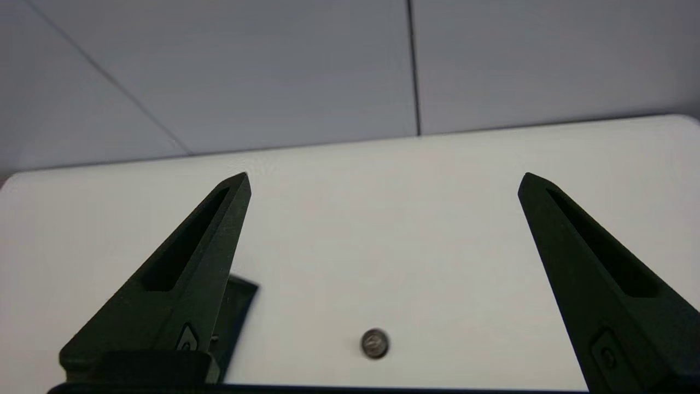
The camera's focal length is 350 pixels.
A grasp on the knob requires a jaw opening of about 3.3 centimetres.
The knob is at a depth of 42.1 centimetres.
